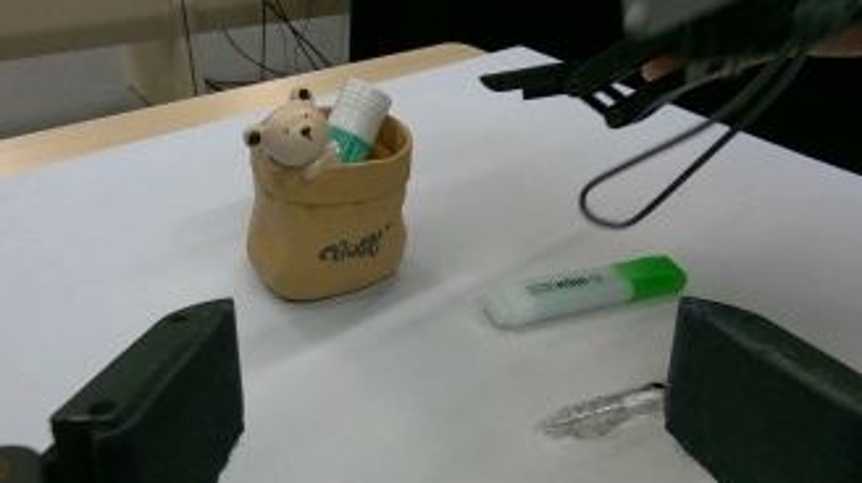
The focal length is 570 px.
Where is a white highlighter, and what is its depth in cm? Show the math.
Position in the image: (582, 290)
Edge pixels: (581, 270), (589, 312)
Span in pixels = √((589 - 581)² + (312 - 270)²) = 43 px
Physical span ≈ 2.3 cm
Distance from the camera = focal length · physical span / span in pixels = 570 · 2.3 / 43 = 30.5 cm
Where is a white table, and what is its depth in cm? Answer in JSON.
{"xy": [35, 300], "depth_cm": 27.9}
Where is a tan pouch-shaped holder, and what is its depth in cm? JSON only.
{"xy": [329, 221], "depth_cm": 26.5}
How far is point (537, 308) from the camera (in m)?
0.291
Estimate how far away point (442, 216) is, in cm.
36.9
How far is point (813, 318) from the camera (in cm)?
32.2
